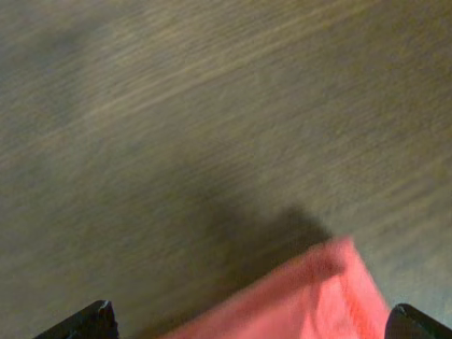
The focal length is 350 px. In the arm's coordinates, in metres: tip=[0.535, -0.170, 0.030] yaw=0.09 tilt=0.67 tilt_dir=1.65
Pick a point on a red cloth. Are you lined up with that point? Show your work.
Red cloth: at (293, 334)
Where the gripper would land if it went straight down: (249, 308)
Offset right in the image ≈ 0.017 m
Offset up in the image ≈ -0.010 m
Image right, in the arm's axes = (cos(yaw), sin(yaw)) = (cos(0.09), sin(0.09)) = (0.996, 0.090)
Image up, in the arm's axes = (-sin(yaw), cos(yaw)) = (-0.090, 0.996)
Move = offset right × image right + offset up × image up = 0.017 × (0.996, 0.090) + (-0.010) × (-0.090, 0.996) = (0.018, -0.008) m
Target = tip + move = (0.535, -0.170) + (0.018, -0.008) = (0.553, -0.178) m
Length of the move = √(0.018² + (-0.008)²) = 0.01970 m
Lined up (within 0.02 m)? 0.01970 < 0.02, so yes
